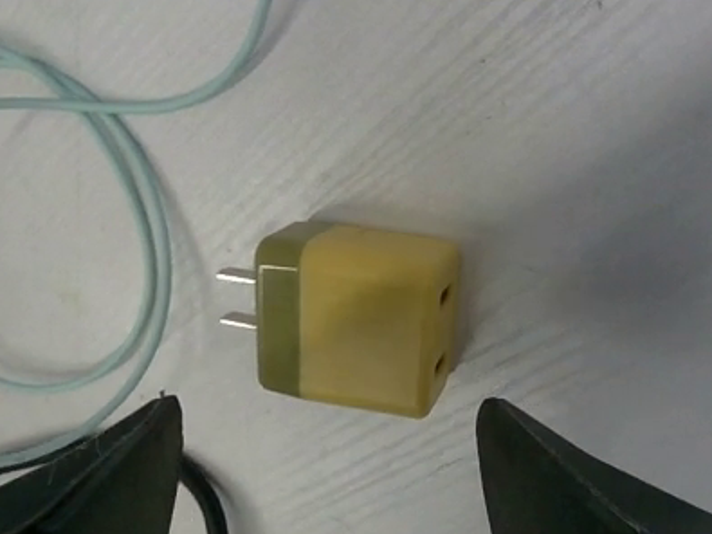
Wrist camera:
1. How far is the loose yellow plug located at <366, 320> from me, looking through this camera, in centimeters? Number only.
15.9
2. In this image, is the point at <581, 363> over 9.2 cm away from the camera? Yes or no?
Yes.
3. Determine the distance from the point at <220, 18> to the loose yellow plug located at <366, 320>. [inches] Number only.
3.4
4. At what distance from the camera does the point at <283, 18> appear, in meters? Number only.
0.176
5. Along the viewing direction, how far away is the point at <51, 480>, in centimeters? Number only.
9.4
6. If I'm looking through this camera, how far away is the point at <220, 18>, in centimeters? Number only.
18.2
